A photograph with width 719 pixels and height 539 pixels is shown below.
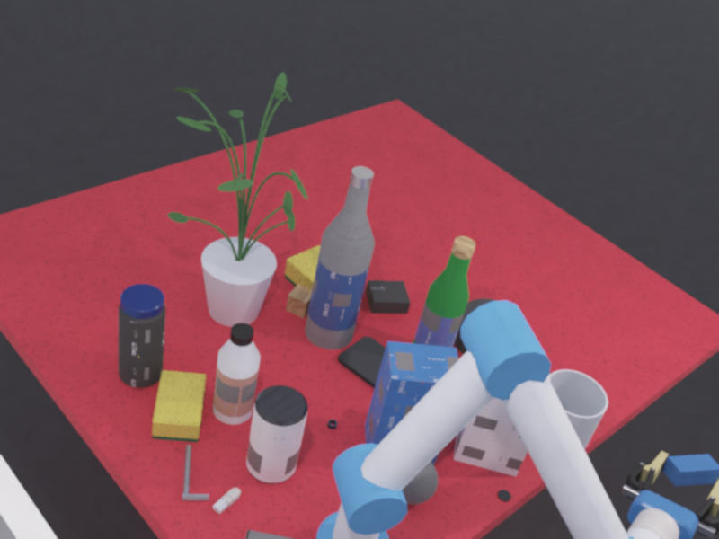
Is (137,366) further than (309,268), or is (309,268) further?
(309,268)

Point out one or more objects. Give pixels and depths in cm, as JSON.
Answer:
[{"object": "box", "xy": [387, 296], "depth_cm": 140.1}, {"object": "can", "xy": [276, 433], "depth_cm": 104.7}, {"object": "bottle", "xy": [341, 269], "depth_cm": 122.1}, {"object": "cube", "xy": [299, 301], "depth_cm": 134.9}]

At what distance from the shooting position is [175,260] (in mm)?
1420

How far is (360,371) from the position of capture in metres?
1.285

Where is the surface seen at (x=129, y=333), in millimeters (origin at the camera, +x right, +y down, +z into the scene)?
(-301, 84, 1127)

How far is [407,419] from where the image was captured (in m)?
0.912

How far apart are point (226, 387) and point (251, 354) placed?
60 millimetres

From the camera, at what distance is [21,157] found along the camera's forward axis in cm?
259.4

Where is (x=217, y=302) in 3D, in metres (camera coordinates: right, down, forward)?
(-0.213, 0.049, 1.289)

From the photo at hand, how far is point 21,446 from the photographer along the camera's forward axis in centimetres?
180.8

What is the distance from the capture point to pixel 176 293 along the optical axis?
135.9cm

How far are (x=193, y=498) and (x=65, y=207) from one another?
636 mm

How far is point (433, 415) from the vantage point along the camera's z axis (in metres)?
0.887

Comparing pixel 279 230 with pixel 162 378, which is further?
pixel 279 230

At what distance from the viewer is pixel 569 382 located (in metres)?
1.272

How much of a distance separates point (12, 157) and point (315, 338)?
5.454 feet

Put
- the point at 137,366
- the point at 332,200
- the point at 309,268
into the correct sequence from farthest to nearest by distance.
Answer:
the point at 332,200, the point at 309,268, the point at 137,366

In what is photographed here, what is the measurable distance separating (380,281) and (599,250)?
489mm
